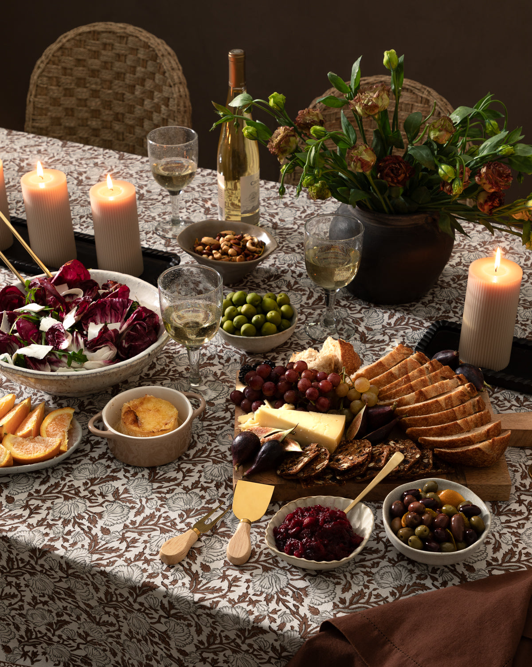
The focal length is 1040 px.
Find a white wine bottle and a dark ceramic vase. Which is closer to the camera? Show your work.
White wine bottle: at (236, 158), depth ≈ 165.6 cm
Dark ceramic vase: at (398, 256), depth ≈ 146.8 cm
Compare the depths: 146.8 < 165.6
Answer: dark ceramic vase
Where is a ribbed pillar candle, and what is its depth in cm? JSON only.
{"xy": [489, 313], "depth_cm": 136.6}
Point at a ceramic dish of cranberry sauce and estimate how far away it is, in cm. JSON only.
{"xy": [318, 531], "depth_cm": 113.3}
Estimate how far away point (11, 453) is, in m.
1.231
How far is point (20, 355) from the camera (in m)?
1.289
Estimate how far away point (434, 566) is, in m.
1.147
